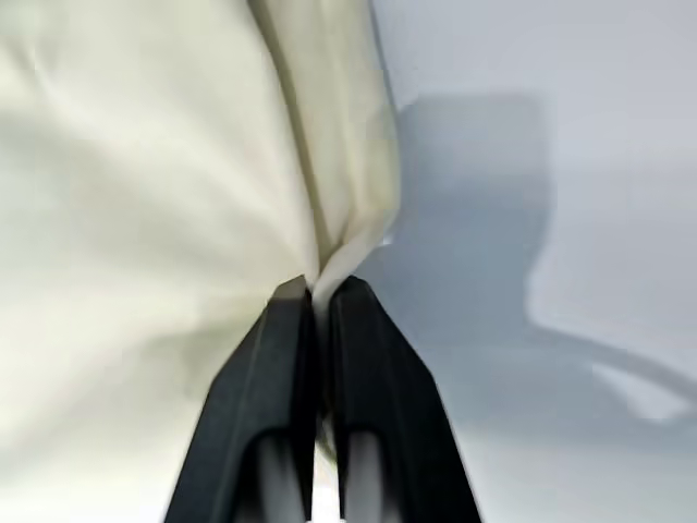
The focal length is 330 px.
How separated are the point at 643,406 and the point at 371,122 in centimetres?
10.5

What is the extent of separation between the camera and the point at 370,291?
73mm

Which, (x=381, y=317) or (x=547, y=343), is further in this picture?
(x=547, y=343)

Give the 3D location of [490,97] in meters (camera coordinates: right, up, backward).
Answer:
(0.038, 0.047, -0.087)

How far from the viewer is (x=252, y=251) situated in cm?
9.6

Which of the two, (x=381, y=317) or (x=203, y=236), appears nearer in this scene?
(x=381, y=317)

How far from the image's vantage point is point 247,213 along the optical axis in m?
0.094

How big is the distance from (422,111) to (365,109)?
16 millimetres

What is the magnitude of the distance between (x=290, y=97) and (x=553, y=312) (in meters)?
0.093

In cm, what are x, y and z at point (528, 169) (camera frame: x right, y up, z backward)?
(4.8, 2.8, -8.8)

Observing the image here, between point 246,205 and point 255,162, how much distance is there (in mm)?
12

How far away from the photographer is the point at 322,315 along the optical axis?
2.94 inches

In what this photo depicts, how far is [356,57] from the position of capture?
3.34 inches

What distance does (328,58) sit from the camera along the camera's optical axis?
0.086 meters

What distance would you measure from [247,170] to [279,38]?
0.115ft

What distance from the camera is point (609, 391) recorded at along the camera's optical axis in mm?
90

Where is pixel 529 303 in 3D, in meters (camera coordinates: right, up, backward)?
(0.051, -0.007, -0.092)

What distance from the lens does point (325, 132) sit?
0.087m

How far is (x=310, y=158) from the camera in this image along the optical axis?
0.088m
